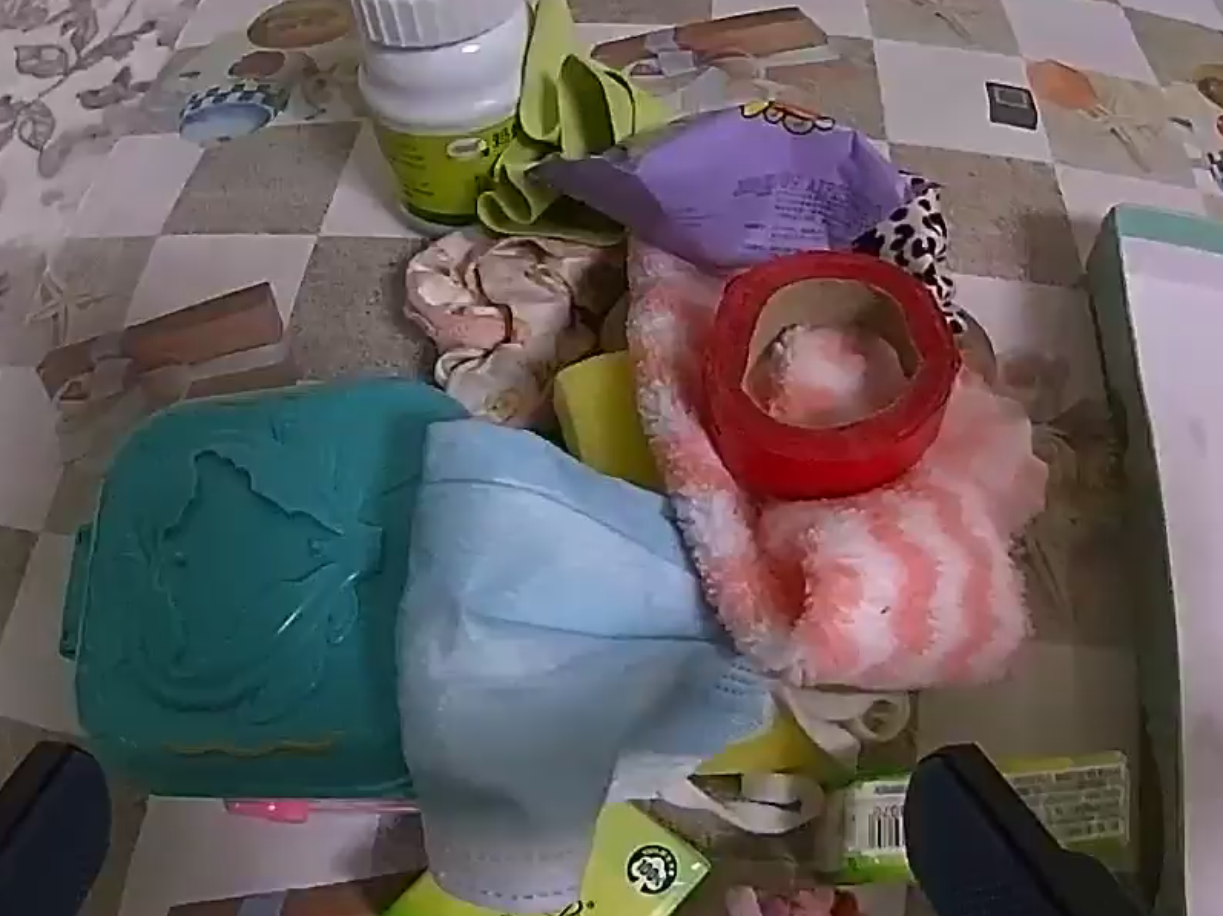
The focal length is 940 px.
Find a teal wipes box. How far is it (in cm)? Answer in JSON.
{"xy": [230, 580], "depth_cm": 16.4}
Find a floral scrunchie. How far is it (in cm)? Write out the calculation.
Location: (505, 327)
Endpoints: (412, 321), (594, 336)
Apparent size = sqrt((594 - 412)^2 + (336 - 321)^2) = 183 px
Physical size ≈ 5.3 cm
Depth = focal length * physical size / apparent size = 940 * 5.3 / 183 = 27.2 cm
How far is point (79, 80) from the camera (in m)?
0.401
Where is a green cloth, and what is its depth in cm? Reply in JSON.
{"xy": [576, 103], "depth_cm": 24.9}
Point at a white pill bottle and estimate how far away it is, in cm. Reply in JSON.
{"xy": [438, 57], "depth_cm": 23.7}
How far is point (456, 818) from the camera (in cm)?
14.0
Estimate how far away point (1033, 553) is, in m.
0.231
